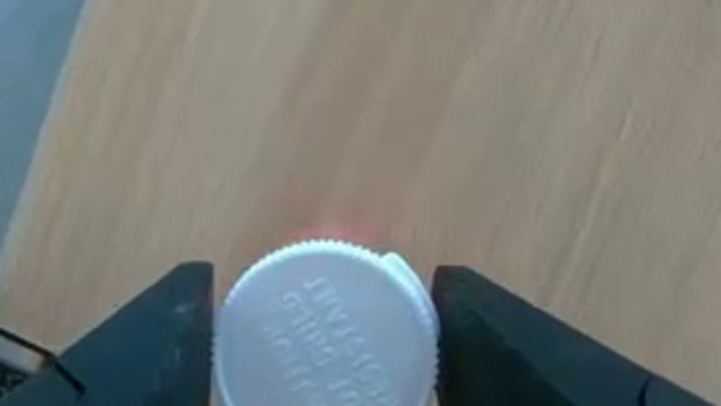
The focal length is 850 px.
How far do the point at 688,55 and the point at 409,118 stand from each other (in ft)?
0.164

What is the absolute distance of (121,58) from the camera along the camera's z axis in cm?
17.2

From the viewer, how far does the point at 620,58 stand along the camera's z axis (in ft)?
0.519

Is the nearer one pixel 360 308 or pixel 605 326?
pixel 360 308

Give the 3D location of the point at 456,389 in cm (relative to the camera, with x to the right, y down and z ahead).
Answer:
(1.0, 2.1, 10.0)

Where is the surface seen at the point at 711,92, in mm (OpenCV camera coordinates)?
(61, -20, 156)

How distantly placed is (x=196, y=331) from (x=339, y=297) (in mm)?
25

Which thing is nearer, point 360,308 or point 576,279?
point 360,308

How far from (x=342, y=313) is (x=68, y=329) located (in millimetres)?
94

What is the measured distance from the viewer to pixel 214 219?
17.0 centimetres

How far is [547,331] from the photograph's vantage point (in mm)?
86

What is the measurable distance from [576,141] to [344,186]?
0.043m

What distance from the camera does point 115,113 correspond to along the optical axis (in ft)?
0.566

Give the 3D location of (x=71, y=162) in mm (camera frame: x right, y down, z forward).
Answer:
(-62, -9, 175)

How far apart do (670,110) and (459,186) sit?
1.54 inches

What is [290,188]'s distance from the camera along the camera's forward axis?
0.551ft

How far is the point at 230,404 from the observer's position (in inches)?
4.16

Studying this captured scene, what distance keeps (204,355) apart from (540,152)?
89 mm

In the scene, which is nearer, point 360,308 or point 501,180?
point 360,308

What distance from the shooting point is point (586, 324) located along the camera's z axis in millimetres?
161

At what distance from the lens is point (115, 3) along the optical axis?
17.1 centimetres
